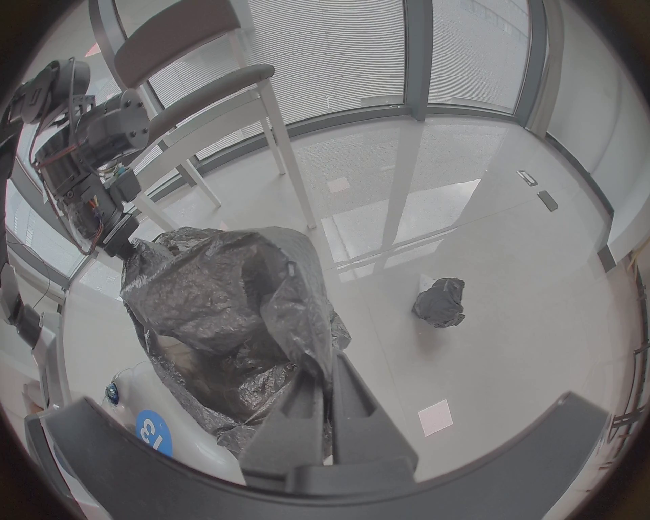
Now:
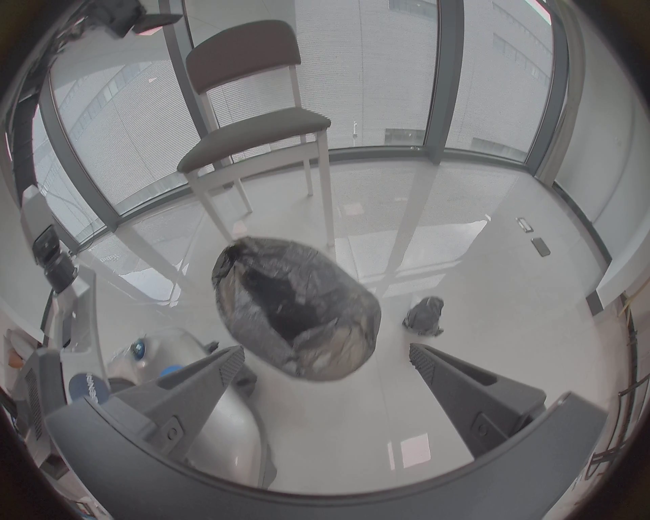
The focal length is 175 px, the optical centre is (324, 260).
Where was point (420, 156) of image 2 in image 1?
[402, 114]
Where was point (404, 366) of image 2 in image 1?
[419, 364]
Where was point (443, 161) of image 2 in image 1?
[428, 117]
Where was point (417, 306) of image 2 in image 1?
[430, 290]
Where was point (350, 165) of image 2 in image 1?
[325, 135]
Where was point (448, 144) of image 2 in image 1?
[430, 100]
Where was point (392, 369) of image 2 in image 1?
[405, 370]
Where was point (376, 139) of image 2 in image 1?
[351, 104]
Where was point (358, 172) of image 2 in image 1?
[334, 141]
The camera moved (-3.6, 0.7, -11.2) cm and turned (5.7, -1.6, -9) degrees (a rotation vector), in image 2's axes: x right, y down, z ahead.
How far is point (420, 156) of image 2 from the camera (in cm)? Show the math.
Match in image 1: (402, 114)
Lens distortion: too large to triangulate
Depth by eye ≈ 108.1 cm
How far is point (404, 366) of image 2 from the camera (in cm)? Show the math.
Match in image 1: (419, 364)
Lens distortion: too large to triangulate
Depth by eye ≈ 41.7 cm
